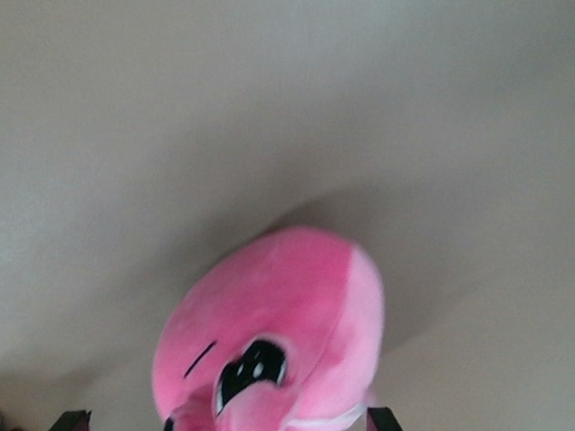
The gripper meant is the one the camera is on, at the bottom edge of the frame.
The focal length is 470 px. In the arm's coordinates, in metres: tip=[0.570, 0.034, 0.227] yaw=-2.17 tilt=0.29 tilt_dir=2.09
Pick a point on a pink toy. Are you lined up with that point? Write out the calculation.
Pink toy: pixel (265, 357)
Spot straight below the gripper: (272, 241)
Error right in the picture ≈ 0.005 m
Error up in the picture ≈ -0.022 m
Picture right, in the arm's axes = (cos(yaw), sin(yaw)) = (cos(-2.17), sin(-2.17)) = (-0.564, -0.826)
Picture up, in the arm's axes = (-sin(yaw), cos(yaw)) = (0.826, -0.564)
Move = error right · picture right + error up · picture up = 0.005 · (-0.564, -0.826) + (-0.022) · (0.826, -0.564) = (-0.021, 0.008) m
New position = tip + move = (0.570, 0.034) + (-0.021, 0.008) = (0.549, 0.042) m
Distance to move = √((-0.021)² + 0.008²) = 0.022 m
Lined up (within 0.02 m)? 0.022 ≥ 0.02, so no
